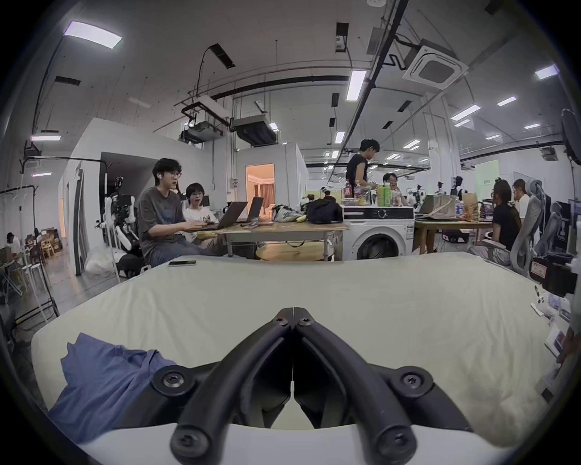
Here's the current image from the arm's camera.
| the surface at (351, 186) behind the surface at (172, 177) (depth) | 0.499 m |
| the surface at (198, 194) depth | 1.673 m |
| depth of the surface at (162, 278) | 0.626 m |
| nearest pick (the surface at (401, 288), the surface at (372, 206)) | the surface at (401, 288) |
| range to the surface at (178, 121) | 4.155 m |
